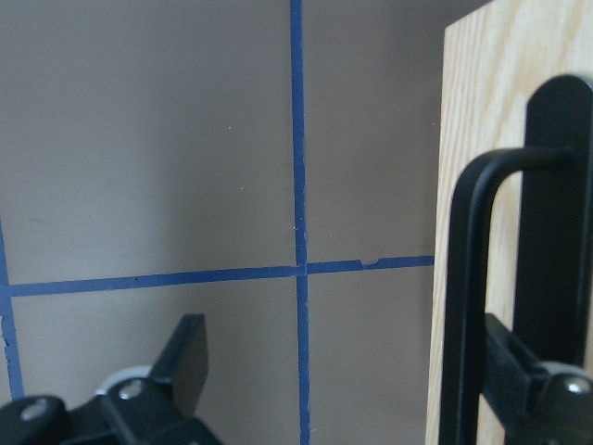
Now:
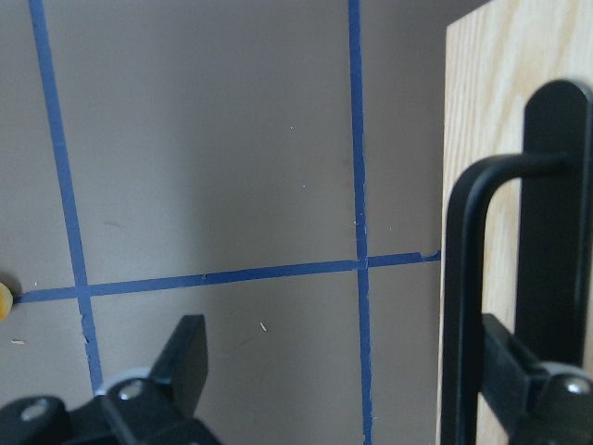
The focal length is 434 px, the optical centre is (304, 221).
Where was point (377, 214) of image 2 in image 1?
[317, 220]
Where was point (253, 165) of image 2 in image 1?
[189, 165]
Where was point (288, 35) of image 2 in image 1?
[228, 34]
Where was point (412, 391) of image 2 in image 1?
[352, 402]
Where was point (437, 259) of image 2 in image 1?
[378, 266]
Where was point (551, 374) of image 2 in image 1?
on the gripper
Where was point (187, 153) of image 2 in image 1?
[120, 150]
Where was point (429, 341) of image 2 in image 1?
[369, 351]
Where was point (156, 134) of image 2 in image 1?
[86, 129]
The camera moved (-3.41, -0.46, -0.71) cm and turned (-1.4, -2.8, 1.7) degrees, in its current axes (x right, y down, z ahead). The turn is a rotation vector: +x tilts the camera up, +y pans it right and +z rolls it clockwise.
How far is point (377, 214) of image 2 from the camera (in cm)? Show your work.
In image 1: (317, 220)
Lens distortion: small
With the camera's turn undone = (317, 220) rotated by (1.4, 2.8, -1.7) degrees = (338, 209)
Shift in x = 338 - 377 = -39 px
Pixels from centre = 338 - 304 = 34 px
Depth = (focal length * move right - pixels from centre * move ahead) / shift = (434 * (-3.41) - 34 * (-0.71)) / (-39) = (-1479.94 - (-24.14)) / (-39) = -1455.8 / (-39) = 37.3 cm
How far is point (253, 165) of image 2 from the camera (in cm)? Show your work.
In image 1: (189, 165)
Lens distortion: small
With the camera's turn undone = (189, 165) rotated by (1.4, 2.8, -1.7) degrees = (209, 158)
Shift in x = 209 - 253 = -44 px
Pixels from centre = 209 - 304 = -95 px
Depth = (focal length * move right - pixels from centre * move ahead) / shift = (434 * (-3.41) - (-95) * (-0.71)) / (-44) = (-1479.94 - 67.45) / (-44) = -1547.39 / (-44) = 35.2 cm
